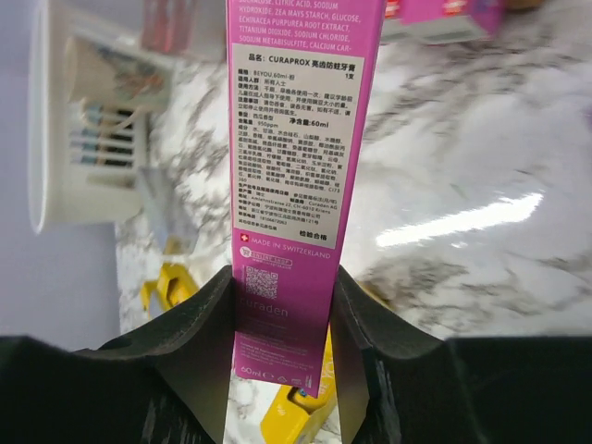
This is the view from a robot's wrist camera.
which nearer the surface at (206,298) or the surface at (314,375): The surface at (206,298)
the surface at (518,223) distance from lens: 198 mm
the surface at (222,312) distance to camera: 105 mm
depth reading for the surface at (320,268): 115 mm
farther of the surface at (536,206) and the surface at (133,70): The surface at (133,70)
